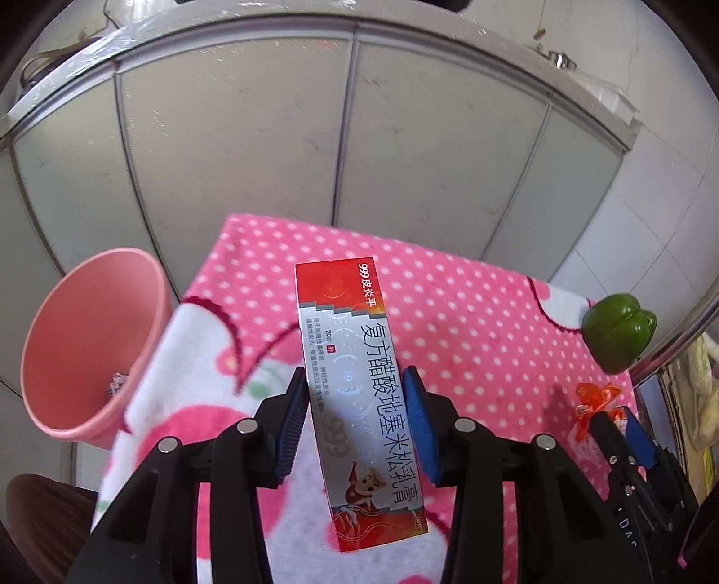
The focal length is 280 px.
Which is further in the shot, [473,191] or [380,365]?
[473,191]

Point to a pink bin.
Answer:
[90,342]

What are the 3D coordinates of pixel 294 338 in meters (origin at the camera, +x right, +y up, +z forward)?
(-0.045, -0.025, 0.195)

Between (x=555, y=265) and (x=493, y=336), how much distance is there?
0.753 m

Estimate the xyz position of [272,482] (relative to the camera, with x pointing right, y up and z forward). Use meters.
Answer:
(-0.024, -0.050, 0.064)

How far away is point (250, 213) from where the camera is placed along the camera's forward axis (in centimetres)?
46.8

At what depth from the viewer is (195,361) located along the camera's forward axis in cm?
16.8

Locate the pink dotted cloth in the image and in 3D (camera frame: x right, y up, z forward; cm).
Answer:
(472, 324), at (10.0, -1.7, 22.6)

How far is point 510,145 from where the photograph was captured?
418 mm

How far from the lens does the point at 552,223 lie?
1.926 ft

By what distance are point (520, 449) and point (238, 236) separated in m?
0.269

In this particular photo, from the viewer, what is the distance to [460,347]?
210mm

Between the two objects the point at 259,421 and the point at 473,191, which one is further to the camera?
the point at 473,191

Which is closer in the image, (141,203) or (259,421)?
(259,421)

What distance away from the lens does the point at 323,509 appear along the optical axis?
12.5 cm

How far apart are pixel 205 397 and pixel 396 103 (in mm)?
458

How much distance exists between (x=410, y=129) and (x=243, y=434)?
0.476 meters

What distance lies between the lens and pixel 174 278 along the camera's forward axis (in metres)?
0.545

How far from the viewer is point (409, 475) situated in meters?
0.092
